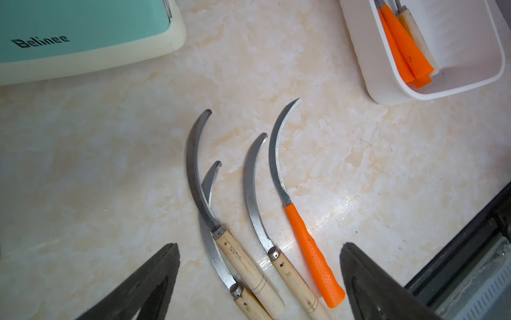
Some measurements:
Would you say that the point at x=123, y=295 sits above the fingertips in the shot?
No
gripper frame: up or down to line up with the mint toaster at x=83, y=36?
Up
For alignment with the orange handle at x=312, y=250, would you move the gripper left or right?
Right
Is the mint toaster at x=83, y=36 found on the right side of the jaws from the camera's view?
No
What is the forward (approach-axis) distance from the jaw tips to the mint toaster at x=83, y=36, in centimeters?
About 16.3 centimeters
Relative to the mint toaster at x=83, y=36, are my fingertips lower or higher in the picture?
Lower
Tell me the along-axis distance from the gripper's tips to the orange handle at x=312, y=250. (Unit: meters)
About 0.110 meters
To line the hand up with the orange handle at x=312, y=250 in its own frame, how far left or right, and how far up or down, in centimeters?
Right 7.9 centimeters, down 14.7 centimeters
